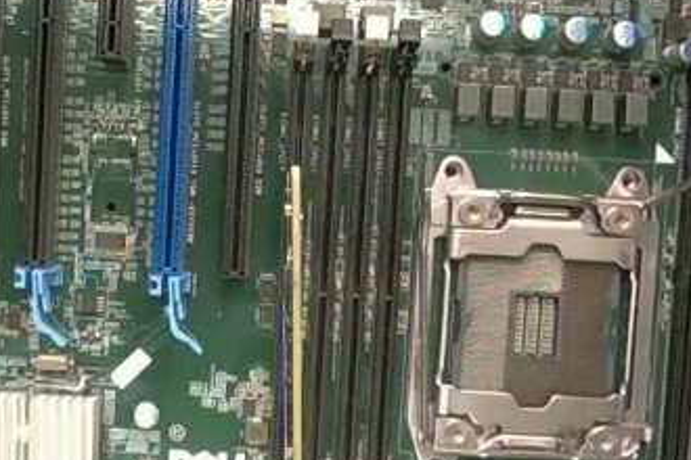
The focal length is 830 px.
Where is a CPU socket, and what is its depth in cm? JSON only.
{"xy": [537, 281], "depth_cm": 25.8}
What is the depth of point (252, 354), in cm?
26.2
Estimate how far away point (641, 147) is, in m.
0.259
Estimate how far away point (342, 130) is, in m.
0.257
